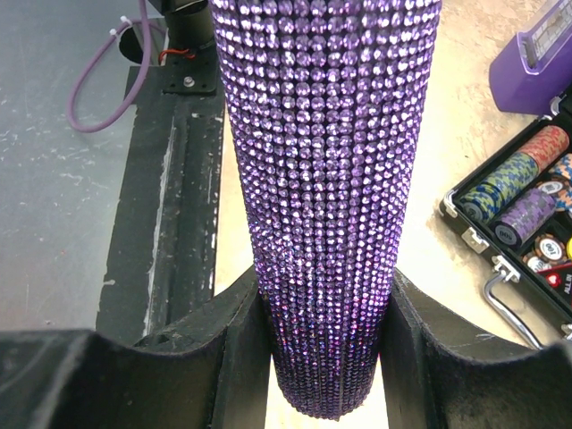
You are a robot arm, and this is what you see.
Q1. From the camera's viewpoint, is pixel (515, 29) closer in than pixel (344, 121)? Answer yes or no.
A1. No.

Q2. Give me the range from the camera to the rhinestone barrel located at (323, 179). Answer in centimeters.
A2. 7.1

Q3. I'm trying to tell which is farther from the camera, pixel (247, 137) or pixel (20, 223).
A3. pixel (20, 223)

Q4. Distance of pixel (21, 212) from the lens (centimeters)?
A4. 45.9

Q5. distance camera pixel (377, 108)
Answer in centimeters.
A5. 6.4

Q6. What's the distance from my viewpoint to pixel (481, 210) (centimeters)?
A6. 40.9

